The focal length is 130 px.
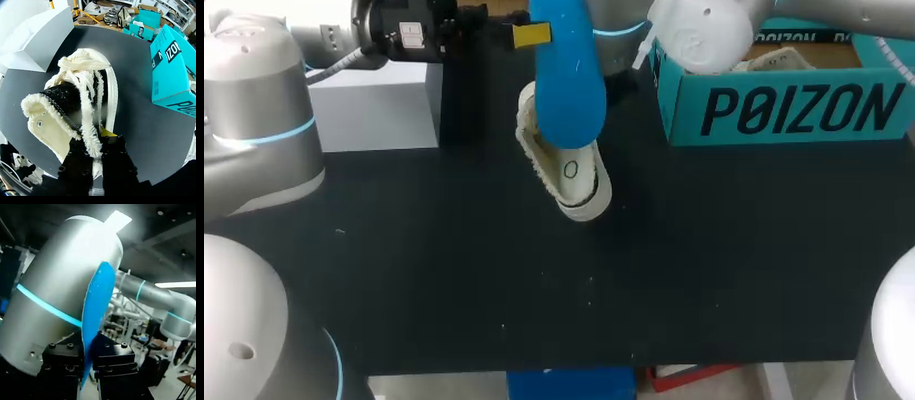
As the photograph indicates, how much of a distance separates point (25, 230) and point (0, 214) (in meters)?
1.145

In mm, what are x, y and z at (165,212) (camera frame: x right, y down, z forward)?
(1230, -1502, 1651)

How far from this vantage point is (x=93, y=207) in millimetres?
2118

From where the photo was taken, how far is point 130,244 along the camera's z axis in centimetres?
302.4

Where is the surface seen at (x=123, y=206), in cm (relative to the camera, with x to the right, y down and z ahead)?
(50.0, -172.1, 189.8)

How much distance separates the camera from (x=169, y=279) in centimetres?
406.0

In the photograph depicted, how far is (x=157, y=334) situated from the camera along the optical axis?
208.0 cm

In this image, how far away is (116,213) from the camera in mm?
1441

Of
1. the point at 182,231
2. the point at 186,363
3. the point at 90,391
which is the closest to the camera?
the point at 90,391

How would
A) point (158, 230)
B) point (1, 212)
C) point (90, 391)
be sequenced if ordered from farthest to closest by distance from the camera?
point (1, 212) → point (158, 230) → point (90, 391)

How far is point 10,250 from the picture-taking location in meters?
1.470

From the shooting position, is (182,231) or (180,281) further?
(180,281)

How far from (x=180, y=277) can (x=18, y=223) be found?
5.600 m

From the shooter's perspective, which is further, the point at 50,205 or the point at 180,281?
the point at 180,281

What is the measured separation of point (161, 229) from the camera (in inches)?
79.83

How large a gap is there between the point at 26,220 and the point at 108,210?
8.479 feet

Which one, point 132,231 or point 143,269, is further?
point 143,269

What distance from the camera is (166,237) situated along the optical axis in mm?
2028

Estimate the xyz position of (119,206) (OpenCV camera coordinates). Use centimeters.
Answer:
(44.5, -173.5, 191.9)

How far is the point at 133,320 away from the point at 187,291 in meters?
3.721

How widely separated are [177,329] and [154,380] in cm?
195.9

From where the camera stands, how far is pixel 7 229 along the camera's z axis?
334.6cm

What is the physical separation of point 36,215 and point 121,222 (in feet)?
8.405
